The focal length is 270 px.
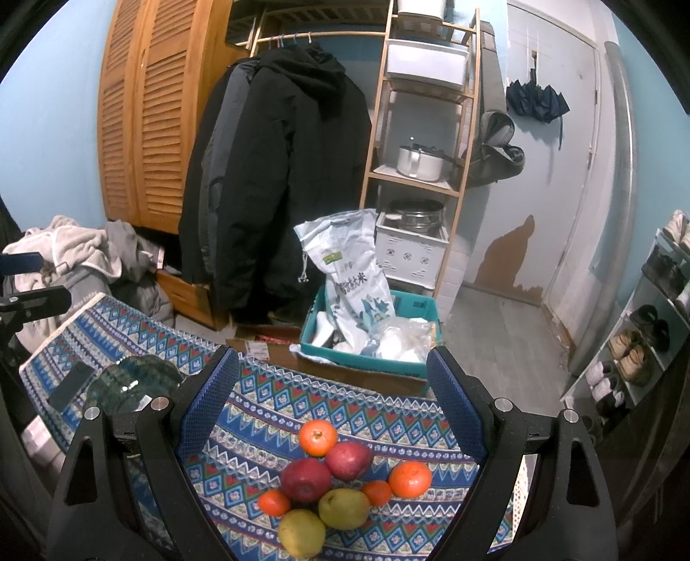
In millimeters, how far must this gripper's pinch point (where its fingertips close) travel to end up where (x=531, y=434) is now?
96

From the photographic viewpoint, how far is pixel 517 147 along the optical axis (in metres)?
0.583

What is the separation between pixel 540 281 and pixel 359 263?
1.505 m

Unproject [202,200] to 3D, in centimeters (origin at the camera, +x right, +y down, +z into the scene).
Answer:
(-36.4, -21.7, 64.9)

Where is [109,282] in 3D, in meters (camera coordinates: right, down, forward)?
(-0.726, 0.009, 0.636)

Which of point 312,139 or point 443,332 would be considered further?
point 443,332

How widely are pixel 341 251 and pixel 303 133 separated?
320 millimetres

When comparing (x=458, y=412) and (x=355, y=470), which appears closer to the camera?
(x=458, y=412)

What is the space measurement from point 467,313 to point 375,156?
1.005m

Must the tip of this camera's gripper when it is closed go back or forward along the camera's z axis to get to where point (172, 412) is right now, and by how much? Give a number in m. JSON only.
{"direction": "back", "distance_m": 0.064}

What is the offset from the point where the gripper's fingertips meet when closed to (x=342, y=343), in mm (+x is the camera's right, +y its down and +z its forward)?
(20, 127, 539)

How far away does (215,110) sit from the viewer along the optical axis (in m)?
0.592

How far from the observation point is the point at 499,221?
134.6 cm

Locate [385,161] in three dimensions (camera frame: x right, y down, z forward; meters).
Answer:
(0.203, -0.462, 0.959)

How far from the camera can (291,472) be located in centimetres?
29.1

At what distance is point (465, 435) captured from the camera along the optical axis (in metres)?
0.070

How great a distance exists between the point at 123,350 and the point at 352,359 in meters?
0.556

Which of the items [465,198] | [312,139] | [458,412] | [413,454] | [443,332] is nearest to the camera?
[458,412]

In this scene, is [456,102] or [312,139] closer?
[312,139]

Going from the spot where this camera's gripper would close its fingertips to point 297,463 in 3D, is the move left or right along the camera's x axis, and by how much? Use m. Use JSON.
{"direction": "left", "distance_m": 0.053}

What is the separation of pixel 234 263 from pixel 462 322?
46.12 inches

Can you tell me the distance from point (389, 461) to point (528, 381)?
101.4 cm

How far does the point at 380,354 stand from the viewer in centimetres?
61.7

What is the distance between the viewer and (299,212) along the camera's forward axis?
653 mm

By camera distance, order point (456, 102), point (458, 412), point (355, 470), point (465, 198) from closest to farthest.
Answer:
point (458, 412)
point (355, 470)
point (456, 102)
point (465, 198)

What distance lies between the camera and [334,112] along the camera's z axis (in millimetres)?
714

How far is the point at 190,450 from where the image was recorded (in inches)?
2.45
